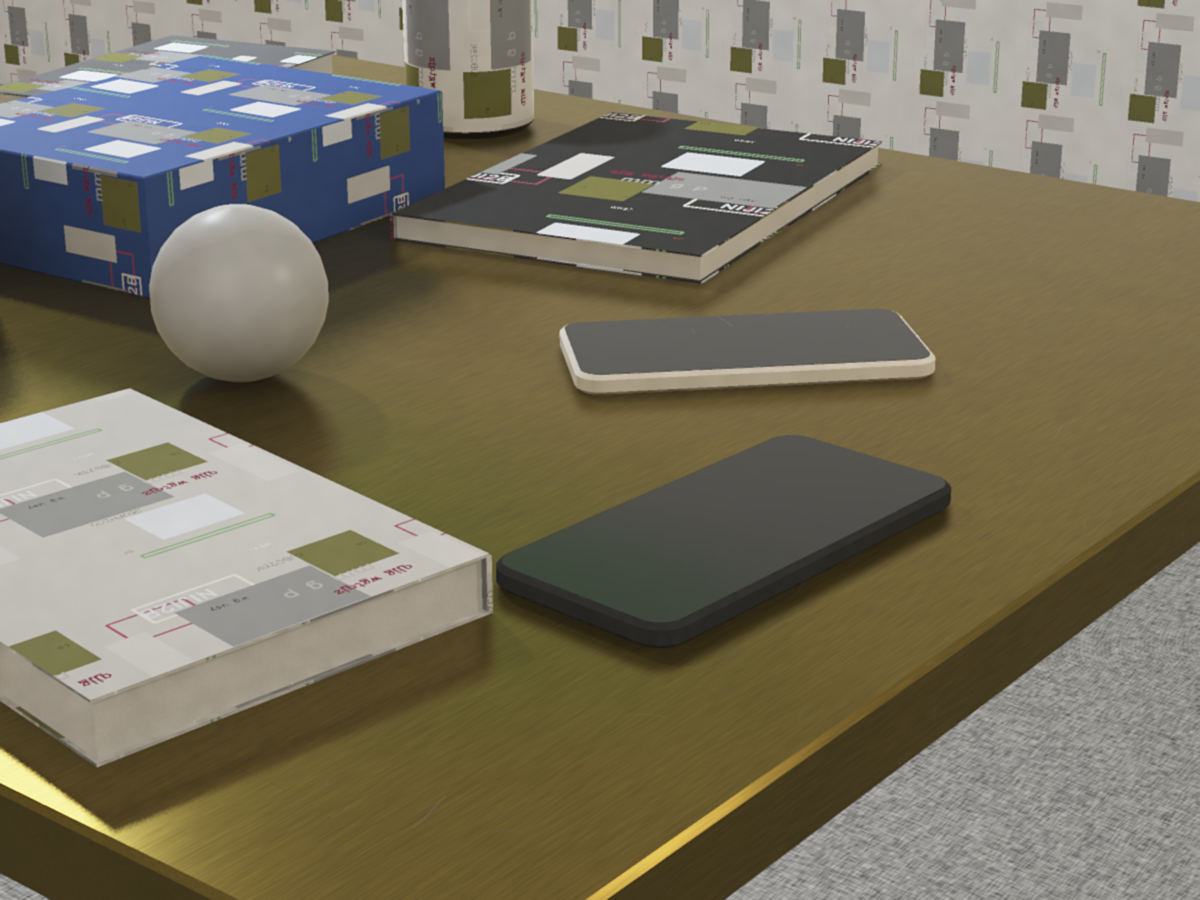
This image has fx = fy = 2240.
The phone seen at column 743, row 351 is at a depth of 89.9 cm.
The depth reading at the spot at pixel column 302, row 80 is 115.8 cm.
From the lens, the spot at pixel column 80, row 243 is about 100.9 cm away.
